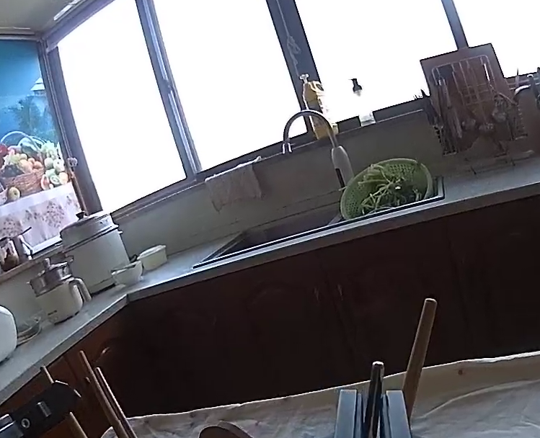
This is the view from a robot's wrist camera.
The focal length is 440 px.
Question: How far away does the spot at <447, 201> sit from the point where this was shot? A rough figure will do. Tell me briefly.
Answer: Along the camera's viewing axis, the spot at <447, 201> is 1.1 m out.

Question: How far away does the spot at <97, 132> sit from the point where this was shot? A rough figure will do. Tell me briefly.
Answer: Along the camera's viewing axis, the spot at <97, 132> is 2.3 m out.

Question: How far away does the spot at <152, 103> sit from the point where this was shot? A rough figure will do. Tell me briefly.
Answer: Along the camera's viewing axis, the spot at <152, 103> is 2.2 m out.

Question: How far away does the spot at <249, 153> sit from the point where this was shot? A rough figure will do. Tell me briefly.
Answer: Along the camera's viewing axis, the spot at <249, 153> is 2.0 m out.

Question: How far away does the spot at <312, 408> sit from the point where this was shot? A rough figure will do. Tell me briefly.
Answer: Along the camera's viewing axis, the spot at <312, 408> is 0.5 m out.

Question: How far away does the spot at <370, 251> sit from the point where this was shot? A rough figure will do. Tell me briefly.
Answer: Along the camera's viewing axis, the spot at <370, 251> is 1.2 m out.

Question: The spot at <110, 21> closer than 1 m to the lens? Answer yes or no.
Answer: No.

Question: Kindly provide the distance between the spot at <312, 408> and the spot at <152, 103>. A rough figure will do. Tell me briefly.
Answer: Measured in 3D, the distance from the spot at <312, 408> to the spot at <152, 103> is 2.0 m.

